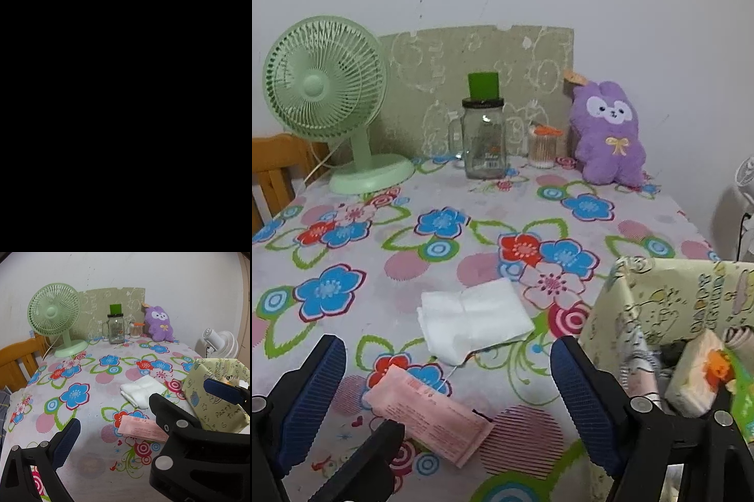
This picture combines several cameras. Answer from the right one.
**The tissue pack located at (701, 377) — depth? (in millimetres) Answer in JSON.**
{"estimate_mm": 142}

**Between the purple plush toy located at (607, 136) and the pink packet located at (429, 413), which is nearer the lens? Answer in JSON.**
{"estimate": "pink packet"}

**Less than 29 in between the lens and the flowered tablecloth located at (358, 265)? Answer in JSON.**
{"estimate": true}

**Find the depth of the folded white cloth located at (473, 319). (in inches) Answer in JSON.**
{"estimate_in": 9.7}

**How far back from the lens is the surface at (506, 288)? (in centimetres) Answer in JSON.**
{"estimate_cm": 28.8}

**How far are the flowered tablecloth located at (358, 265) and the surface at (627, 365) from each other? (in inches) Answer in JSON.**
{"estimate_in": 12.2}

